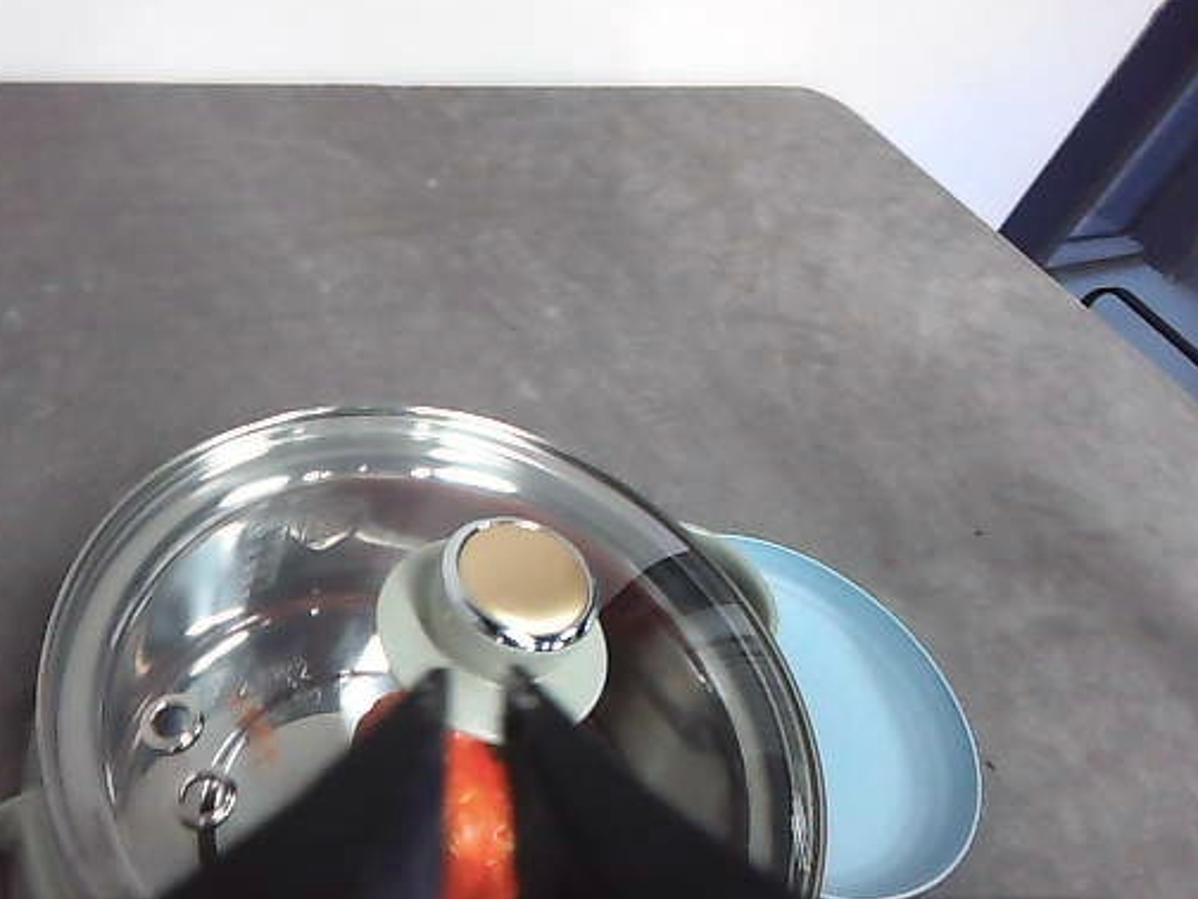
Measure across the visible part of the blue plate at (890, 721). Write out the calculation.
True size ≈ 17.7 cm
Edges: (826, 567), (919, 892)
Apparent size = √((919 - 826)² + (892 - 567)²) = 338 px
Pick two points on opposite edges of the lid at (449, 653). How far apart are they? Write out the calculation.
True size ≈ 23.7 cm
Edges: (45, 660), (774, 648)
Apparent size = √((774 - 45)² + (660 - 648)²) = 729 px
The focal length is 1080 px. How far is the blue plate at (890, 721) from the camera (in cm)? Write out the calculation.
Depth = focal length × true size / apparent size = 1080 × 17.7 / 338 = 56.6 cm
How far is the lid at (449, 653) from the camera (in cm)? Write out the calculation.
Depth = focal length × true size / apparent size = 1080 × 23.7 / 729 = 35.1 cm
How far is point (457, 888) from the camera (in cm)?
34.9
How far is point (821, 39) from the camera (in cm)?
111.8
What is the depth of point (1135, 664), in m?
0.660
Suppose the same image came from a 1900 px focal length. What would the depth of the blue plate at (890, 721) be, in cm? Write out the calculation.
Depth = focal length × true size / apparent size = 1900 × 17.7 / 338 = 99.5 cm
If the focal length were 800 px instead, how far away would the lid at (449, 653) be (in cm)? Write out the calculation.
Depth = focal length × true size / apparent size = 800 × 23.7 / 729 = 26.0 cm
